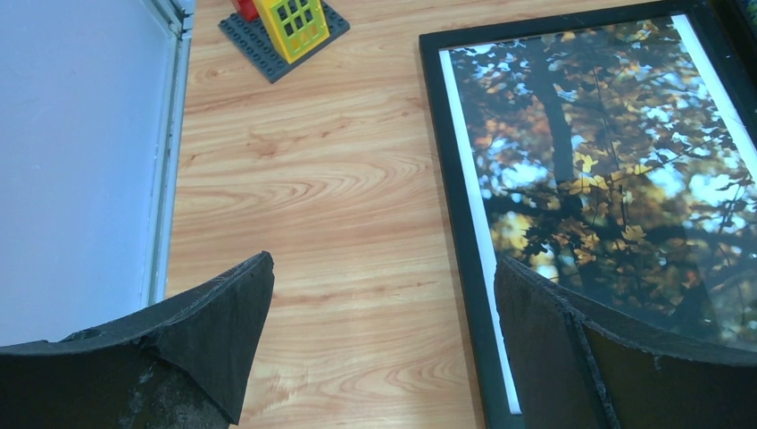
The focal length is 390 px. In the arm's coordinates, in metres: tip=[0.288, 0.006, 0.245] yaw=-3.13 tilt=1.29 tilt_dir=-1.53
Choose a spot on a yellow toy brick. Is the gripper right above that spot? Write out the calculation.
Yellow toy brick: at (293, 18)
Spot straight below the gripper: (410, 333)
Error right in the picture ≈ -0.121 m
Error up in the picture ≈ 0.333 m
Picture right, in the arm's axes = (cos(yaw), sin(yaw)) = (cos(-3.13), sin(-3.13)) = (-1.000, -0.012)
Picture up, in the arm's axes = (-sin(yaw), cos(yaw)) = (0.012, -1.000)
Move = error right * picture right + error up * picture up = -0.121 * (-1.000, -0.012) + 0.333 * (0.012, -1.000) = (0.125, -0.332) m
Goal = tip + move = (0.288, 0.006) + (0.125, -0.332) = (0.413, -0.326) m
Distance to move = sqrt(0.125^2 + (-0.332)^2) = 0.355 m
Lined up (within 0.02 m)? 0.355 >= 0.02, so no
